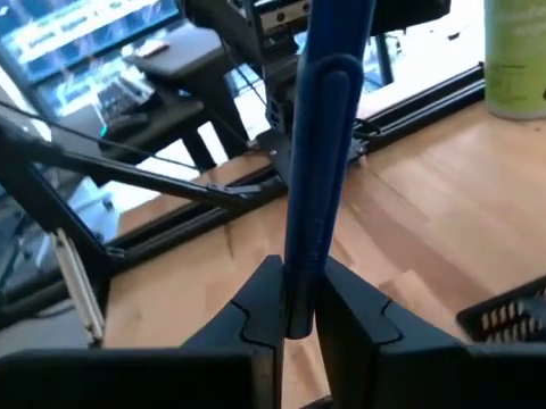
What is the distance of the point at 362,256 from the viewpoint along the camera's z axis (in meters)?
0.408

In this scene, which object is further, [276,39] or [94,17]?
[94,17]

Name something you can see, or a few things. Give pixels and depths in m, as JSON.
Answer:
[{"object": "long blue stick", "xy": [316, 170], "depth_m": 0.072}]

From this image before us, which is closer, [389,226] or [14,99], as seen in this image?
[389,226]

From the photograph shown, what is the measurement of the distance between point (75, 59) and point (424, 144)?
125.90 inches

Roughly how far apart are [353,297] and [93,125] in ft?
3.126

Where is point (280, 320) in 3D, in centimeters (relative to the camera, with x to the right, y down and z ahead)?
(0.1, 2.2, 6.9)

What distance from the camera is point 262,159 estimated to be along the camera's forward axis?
638mm

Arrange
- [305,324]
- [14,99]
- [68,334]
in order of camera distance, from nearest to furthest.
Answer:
[305,324], [68,334], [14,99]

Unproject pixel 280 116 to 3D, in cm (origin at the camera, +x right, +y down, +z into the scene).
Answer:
(1.0, -11.7, 49.3)

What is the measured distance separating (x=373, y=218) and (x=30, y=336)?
489 millimetres

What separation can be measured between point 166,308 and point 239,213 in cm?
16.8

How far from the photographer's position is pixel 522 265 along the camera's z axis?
1.096 feet

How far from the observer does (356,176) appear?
0.521 metres

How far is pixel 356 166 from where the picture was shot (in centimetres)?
53.9

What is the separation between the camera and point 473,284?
0.336 meters

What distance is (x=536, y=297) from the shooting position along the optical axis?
257mm

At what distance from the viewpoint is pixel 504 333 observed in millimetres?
273
